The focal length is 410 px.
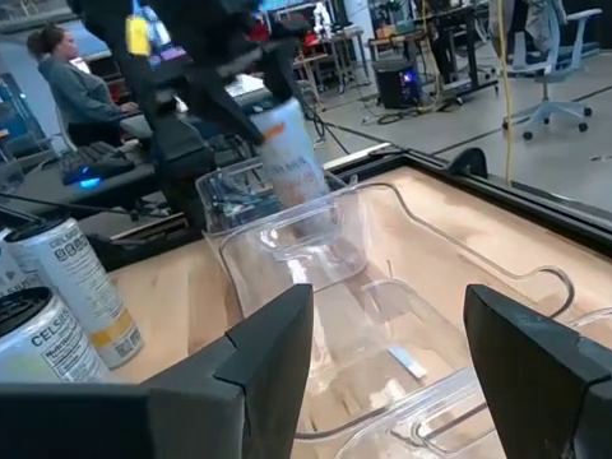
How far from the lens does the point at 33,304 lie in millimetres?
244

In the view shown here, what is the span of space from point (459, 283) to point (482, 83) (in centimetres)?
487.8

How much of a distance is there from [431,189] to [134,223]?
645 millimetres

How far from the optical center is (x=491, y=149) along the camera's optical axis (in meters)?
3.06

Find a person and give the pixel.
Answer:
[70, 82]

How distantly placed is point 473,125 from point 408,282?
3707 mm

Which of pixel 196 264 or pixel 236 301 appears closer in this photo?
pixel 236 301

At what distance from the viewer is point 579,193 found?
2207 mm

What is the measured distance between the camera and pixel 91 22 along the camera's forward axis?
0.62 meters

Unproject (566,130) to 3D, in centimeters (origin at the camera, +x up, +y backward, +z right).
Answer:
(78.2, -306.6, 205.5)

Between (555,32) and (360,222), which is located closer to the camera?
(360,222)

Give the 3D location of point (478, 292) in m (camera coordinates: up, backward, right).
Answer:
(-0.015, -0.096, 0.042)

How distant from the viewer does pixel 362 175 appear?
28.90 inches

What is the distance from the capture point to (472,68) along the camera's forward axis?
445.8 cm

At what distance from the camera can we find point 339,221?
1.423 feet

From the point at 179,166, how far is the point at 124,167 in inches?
17.89

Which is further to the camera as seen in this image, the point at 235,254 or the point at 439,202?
the point at 439,202

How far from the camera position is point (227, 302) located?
49.1 centimetres
